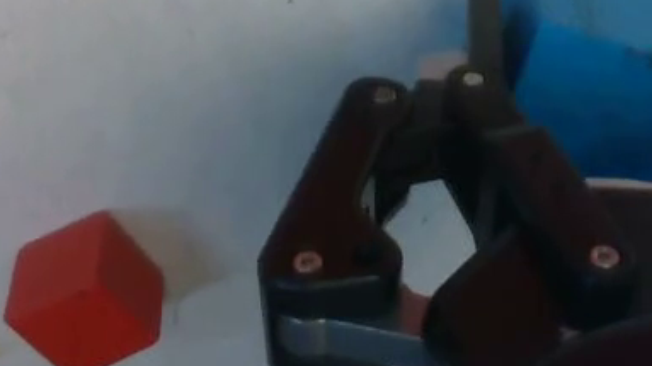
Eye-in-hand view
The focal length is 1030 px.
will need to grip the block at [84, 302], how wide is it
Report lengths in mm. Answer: roughly 41 mm
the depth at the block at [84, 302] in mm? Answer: roughly 272 mm
